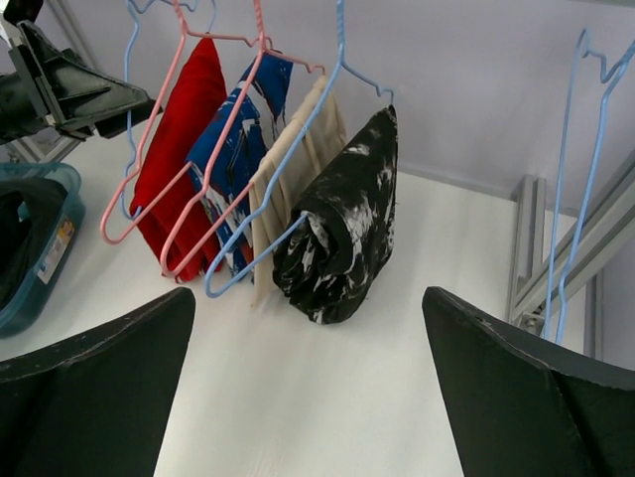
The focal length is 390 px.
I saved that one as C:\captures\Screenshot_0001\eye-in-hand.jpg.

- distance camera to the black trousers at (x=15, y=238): 0.665 m
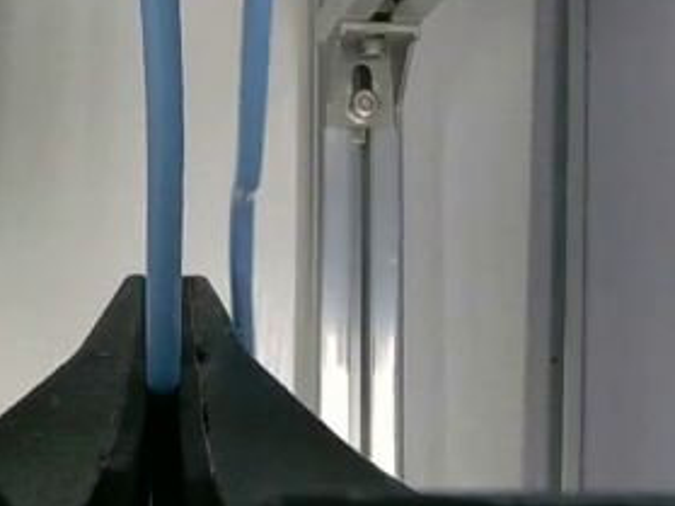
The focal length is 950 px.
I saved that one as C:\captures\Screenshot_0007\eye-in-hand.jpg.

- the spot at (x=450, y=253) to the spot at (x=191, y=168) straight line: 0.136 m
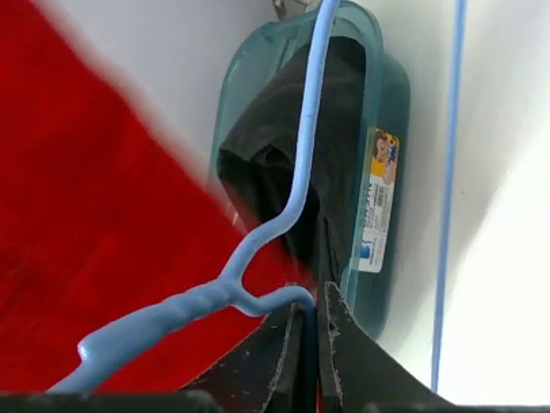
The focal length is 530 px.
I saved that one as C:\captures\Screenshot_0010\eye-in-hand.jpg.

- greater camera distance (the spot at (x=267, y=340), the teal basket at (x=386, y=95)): The teal basket at (x=386, y=95)
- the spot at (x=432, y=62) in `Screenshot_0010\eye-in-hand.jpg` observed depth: 0.490 m
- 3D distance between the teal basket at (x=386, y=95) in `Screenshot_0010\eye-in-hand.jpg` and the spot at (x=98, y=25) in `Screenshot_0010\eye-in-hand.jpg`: 0.307 m
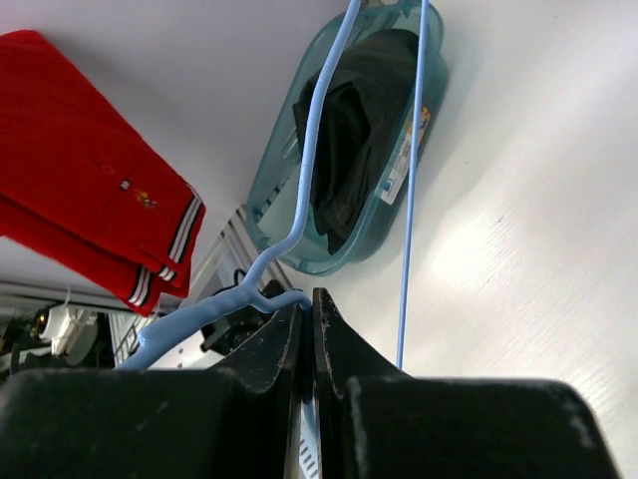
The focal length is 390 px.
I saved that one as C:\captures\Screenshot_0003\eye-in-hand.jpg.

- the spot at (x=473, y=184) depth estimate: 0.453 m
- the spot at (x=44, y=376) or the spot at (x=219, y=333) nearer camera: The spot at (x=44, y=376)
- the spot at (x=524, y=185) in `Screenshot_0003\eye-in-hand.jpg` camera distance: 0.411 m
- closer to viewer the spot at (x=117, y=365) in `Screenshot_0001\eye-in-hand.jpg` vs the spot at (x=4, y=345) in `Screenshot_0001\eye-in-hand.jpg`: The spot at (x=117, y=365) in `Screenshot_0001\eye-in-hand.jpg`
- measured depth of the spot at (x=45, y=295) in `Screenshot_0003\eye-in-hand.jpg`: 0.683 m
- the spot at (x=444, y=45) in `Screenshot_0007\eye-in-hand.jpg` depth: 0.493 m
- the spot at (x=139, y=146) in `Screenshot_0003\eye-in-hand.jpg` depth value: 0.424 m
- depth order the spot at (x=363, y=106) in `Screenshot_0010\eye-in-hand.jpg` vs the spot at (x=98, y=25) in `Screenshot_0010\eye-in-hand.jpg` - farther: The spot at (x=98, y=25) in `Screenshot_0010\eye-in-hand.jpg`
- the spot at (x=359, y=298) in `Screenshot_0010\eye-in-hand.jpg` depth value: 0.454 m
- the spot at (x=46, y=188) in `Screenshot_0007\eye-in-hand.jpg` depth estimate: 0.450 m
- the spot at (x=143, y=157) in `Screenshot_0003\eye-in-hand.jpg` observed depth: 0.422 m
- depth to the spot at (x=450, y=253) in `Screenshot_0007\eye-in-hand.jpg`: 0.488 m
